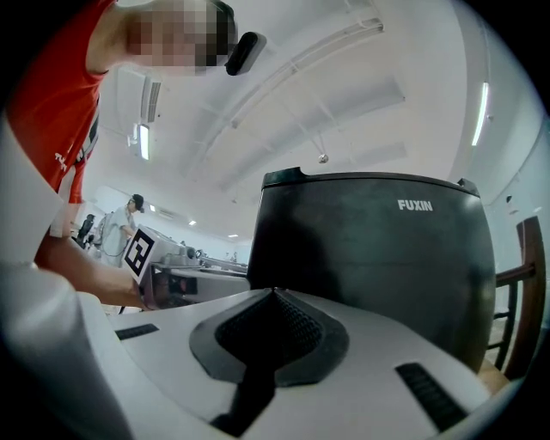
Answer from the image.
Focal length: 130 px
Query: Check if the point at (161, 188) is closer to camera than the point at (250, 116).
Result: No.
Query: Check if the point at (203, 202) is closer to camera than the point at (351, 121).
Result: No.
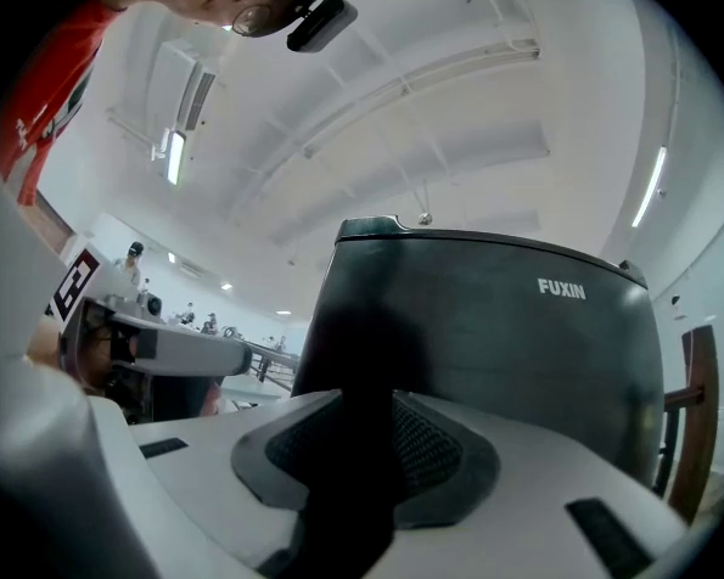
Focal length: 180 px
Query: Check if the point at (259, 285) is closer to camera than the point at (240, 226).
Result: No.
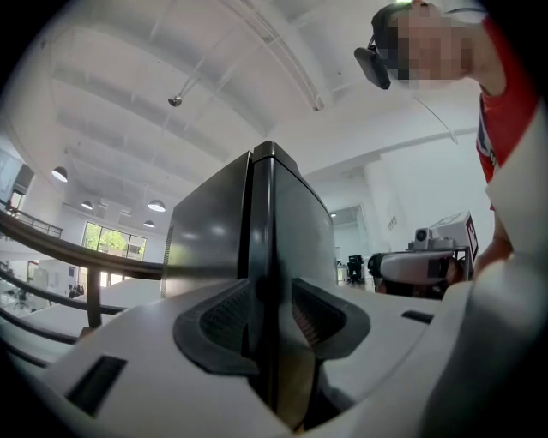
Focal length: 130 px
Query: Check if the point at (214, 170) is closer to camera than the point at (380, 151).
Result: No.
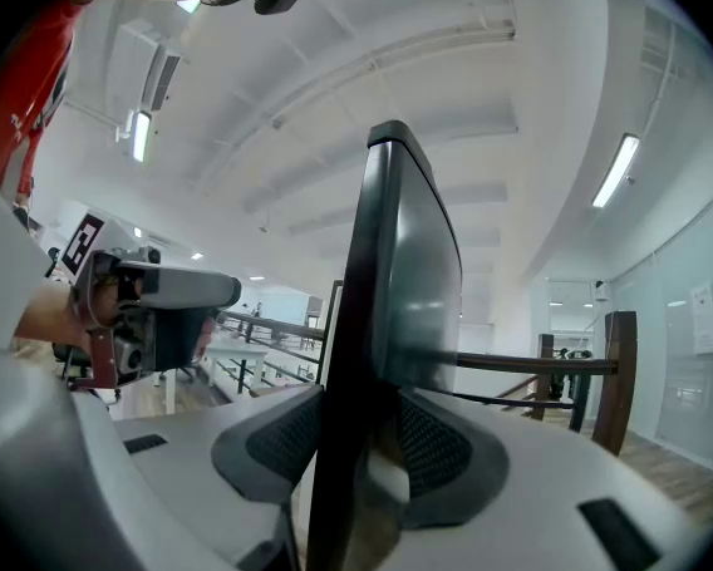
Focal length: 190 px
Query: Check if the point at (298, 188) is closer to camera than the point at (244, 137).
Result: No.
